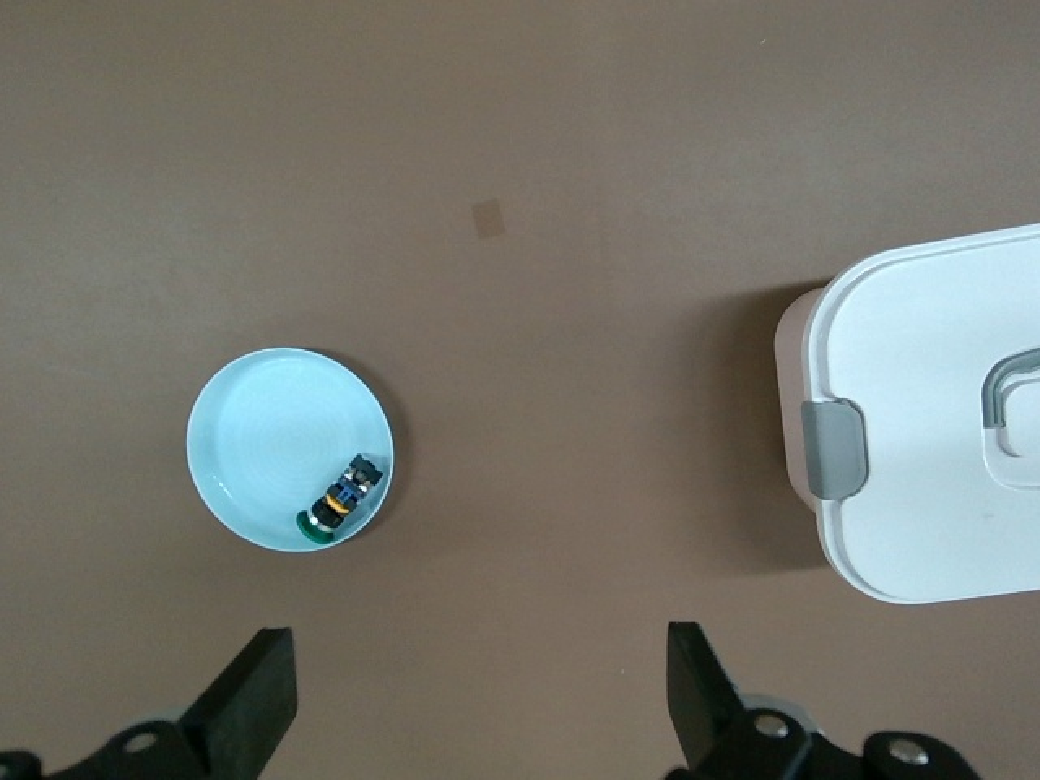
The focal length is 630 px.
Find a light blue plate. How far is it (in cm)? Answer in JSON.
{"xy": [283, 418], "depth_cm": 56.6}
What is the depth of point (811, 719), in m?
0.595
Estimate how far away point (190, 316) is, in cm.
55.6
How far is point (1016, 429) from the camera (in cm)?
39.1
